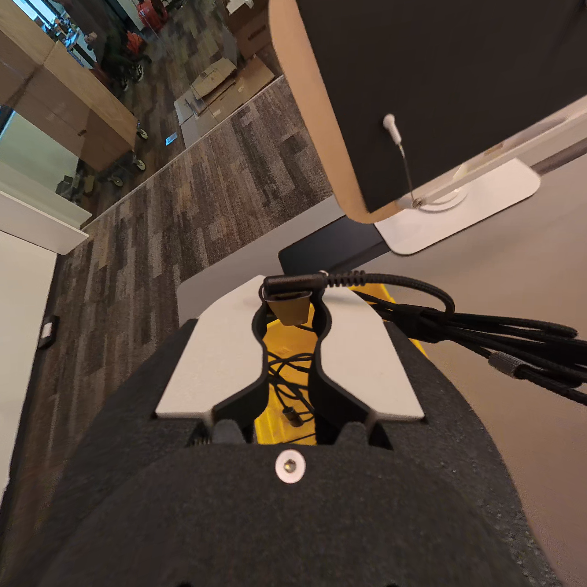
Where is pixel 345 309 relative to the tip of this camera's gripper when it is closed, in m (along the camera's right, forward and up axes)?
(0.022, -0.044, -0.015)

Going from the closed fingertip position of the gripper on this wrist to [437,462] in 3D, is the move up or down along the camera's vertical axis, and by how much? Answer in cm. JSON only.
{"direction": "down", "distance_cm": 4.5}

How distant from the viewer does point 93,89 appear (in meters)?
2.230

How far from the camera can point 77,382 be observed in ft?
5.923

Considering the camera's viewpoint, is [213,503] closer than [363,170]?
Yes

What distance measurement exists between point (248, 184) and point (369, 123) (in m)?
1.745

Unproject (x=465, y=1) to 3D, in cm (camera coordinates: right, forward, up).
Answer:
(13.5, 19.4, 23.0)

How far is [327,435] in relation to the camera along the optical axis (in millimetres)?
325

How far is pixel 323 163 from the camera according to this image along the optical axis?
0.258 meters

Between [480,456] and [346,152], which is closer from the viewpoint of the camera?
[480,456]

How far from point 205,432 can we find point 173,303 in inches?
71.12

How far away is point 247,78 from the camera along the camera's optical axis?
7.869ft

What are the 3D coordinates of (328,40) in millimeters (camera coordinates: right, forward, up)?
(28, 198, 204)

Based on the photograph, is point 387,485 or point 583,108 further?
point 583,108

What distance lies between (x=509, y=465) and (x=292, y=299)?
0.349 m

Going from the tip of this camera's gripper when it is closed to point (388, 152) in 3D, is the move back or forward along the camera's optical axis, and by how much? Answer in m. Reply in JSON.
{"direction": "forward", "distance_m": 0.111}

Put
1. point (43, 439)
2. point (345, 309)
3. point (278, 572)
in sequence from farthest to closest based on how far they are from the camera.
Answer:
point (43, 439), point (345, 309), point (278, 572)

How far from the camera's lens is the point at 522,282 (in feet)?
1.082

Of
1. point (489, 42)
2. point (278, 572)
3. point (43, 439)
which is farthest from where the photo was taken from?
point (43, 439)

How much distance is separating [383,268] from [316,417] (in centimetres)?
25.5

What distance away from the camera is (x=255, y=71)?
2.380 m

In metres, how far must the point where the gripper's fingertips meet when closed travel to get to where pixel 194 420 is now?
0.095

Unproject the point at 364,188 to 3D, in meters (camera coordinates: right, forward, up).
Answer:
(0.080, 0.276, 0.118)

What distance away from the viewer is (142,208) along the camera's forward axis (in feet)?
7.707

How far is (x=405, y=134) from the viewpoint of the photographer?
246 mm

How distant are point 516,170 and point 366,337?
18.85 inches

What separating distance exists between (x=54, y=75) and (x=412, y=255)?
2.984 m
